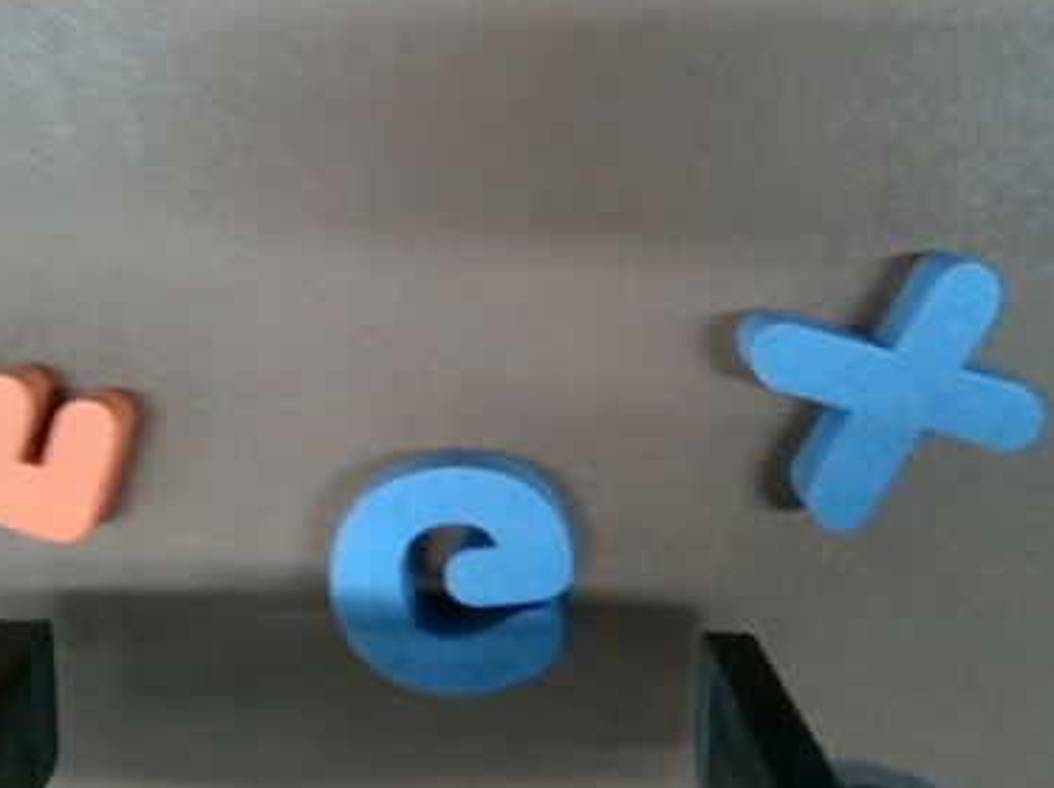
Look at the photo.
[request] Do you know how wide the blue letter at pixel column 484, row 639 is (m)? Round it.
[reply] 0.03 m
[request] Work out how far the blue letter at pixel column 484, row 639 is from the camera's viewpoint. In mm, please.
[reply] 146 mm
